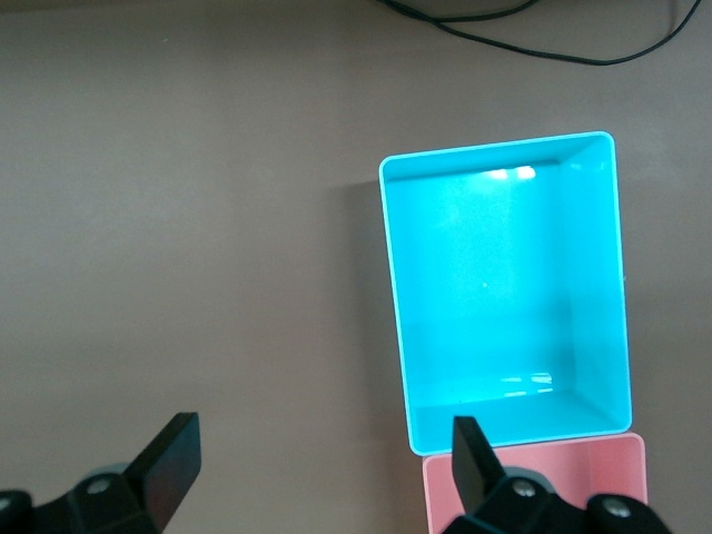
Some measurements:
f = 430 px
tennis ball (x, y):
tennis ball not found
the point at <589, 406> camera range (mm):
483
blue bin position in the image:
<494, 150>
